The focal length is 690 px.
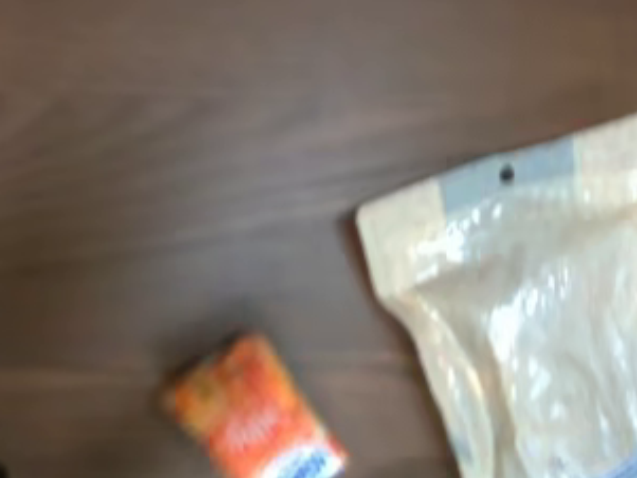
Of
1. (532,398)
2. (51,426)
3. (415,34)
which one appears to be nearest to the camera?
(51,426)

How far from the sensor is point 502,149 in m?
0.353

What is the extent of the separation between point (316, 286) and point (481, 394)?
0.093 metres

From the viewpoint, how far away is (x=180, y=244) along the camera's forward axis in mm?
317

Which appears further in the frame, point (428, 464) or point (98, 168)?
point (428, 464)

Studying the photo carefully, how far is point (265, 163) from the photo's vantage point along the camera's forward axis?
1.072 ft

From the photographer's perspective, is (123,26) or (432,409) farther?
(432,409)

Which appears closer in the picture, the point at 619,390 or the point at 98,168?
the point at 98,168

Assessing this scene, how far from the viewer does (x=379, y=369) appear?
0.336 metres

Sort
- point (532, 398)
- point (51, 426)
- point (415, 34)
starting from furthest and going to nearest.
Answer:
point (415, 34), point (532, 398), point (51, 426)

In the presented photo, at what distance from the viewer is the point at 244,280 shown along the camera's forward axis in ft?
1.059

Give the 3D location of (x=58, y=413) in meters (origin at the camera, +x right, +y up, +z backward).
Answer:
(-0.117, -0.078, -0.303)

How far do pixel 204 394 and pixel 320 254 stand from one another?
0.286 ft

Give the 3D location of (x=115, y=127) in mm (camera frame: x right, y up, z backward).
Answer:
(-92, 50, -313)

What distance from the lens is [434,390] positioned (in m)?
0.319

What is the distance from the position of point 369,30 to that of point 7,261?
20.0 cm

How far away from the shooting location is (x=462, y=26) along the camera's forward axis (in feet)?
1.149

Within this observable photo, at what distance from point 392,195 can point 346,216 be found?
0.028 meters

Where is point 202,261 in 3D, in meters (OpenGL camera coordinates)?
(-0.054, -0.010, -0.319)

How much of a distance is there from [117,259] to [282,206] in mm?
80

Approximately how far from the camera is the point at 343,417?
331 mm

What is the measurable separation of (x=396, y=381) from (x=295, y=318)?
60 mm

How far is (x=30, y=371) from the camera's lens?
0.989ft
